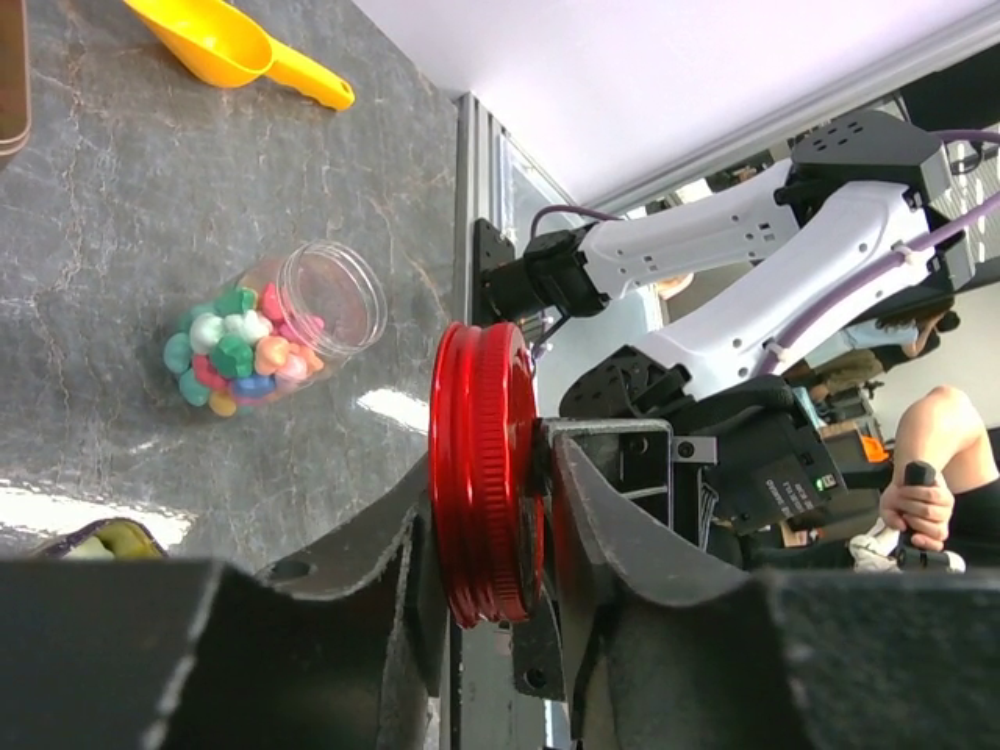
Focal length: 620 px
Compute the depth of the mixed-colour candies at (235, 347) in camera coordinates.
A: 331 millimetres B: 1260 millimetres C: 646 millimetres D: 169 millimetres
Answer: A
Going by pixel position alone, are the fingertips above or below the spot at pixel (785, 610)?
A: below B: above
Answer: B
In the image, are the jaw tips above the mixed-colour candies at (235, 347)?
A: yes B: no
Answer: B
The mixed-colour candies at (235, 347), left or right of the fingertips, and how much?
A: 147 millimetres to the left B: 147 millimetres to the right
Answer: A
